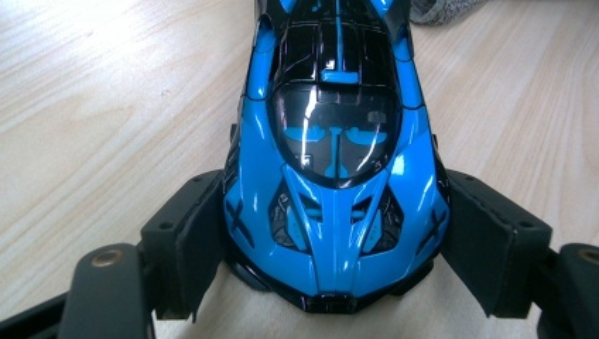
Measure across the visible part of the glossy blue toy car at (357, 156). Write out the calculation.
Real size ≈ 5.7 cm
Edges: (228, 156), (437, 156)
Size in pixels = 437 - 228 = 209 px
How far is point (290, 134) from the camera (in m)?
0.081
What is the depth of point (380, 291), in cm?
7.5
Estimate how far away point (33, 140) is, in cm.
11.8
